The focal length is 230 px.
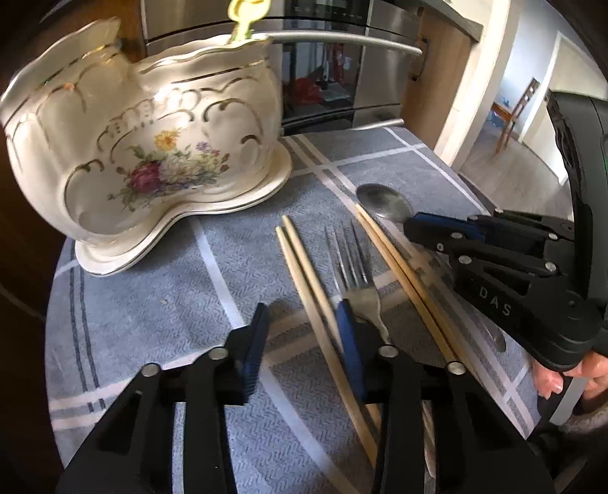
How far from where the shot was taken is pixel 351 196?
18.3 cm

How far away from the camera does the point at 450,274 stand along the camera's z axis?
14.9cm

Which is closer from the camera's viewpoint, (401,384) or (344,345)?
(401,384)

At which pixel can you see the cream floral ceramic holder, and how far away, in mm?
(151, 151), 88 mm

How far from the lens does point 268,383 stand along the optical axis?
4.21 inches

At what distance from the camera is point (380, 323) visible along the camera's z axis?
12.8 centimetres

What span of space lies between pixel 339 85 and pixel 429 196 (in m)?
0.347

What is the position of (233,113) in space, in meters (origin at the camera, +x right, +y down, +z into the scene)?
(-0.033, -0.065, 0.093)

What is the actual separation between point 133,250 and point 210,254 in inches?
2.09

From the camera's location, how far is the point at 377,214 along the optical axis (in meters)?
0.173

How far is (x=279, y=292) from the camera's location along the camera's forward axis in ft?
0.448

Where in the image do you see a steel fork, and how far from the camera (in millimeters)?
[355,277], 144 millimeters

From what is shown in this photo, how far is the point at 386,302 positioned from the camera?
5.35 inches

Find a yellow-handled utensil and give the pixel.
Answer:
(243,15)

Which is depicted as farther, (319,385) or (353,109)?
(353,109)

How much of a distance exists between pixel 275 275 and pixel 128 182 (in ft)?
0.330

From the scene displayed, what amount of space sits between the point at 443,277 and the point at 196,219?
0.186m

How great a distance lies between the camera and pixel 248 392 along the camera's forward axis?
6.9cm

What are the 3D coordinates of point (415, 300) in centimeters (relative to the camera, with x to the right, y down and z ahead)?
(7.2, 3.2, 13.6)

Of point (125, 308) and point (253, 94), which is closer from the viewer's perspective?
point (253, 94)
